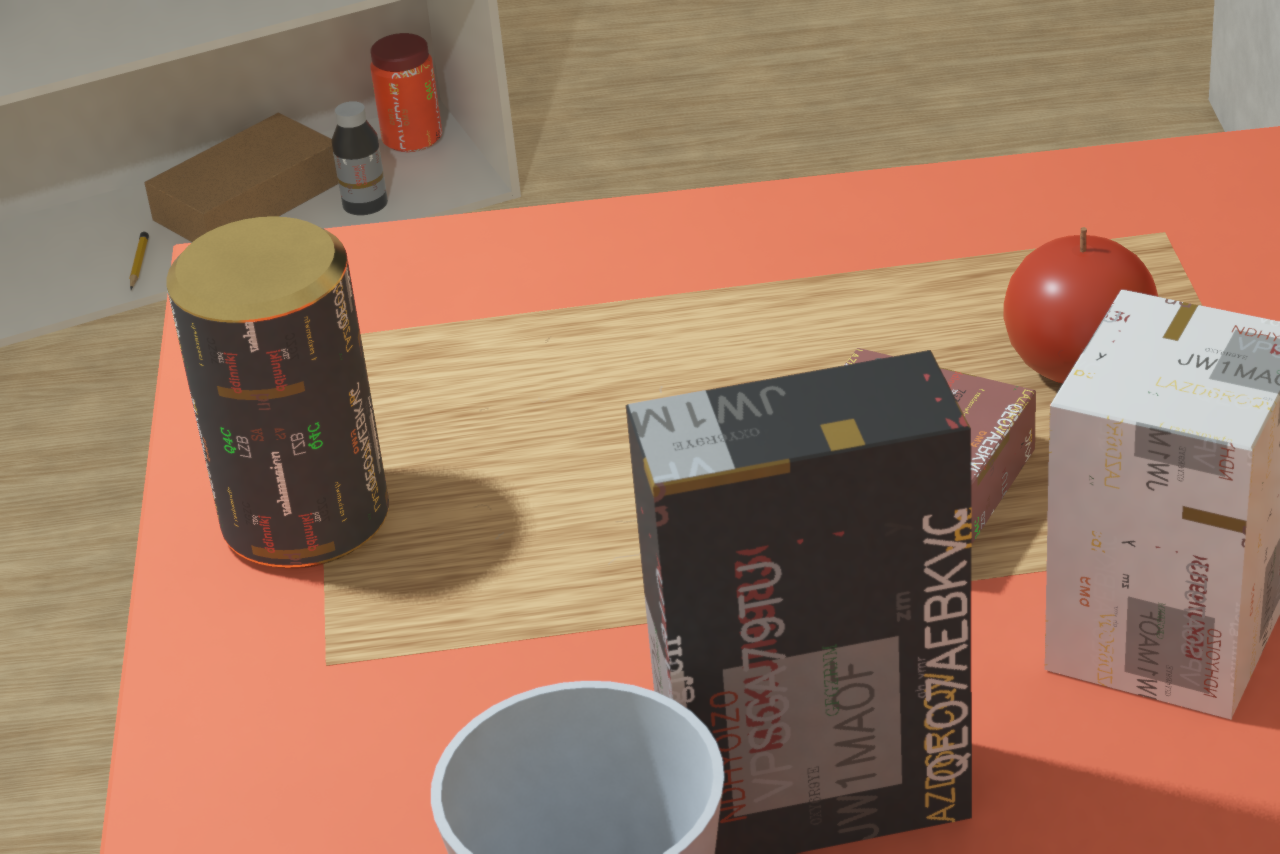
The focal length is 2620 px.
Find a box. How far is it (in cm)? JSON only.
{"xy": [815, 595], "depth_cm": 79.7}
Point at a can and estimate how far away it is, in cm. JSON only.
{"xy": [280, 390], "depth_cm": 94.7}
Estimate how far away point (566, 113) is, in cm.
284.5
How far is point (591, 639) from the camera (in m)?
0.956
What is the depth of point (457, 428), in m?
1.065
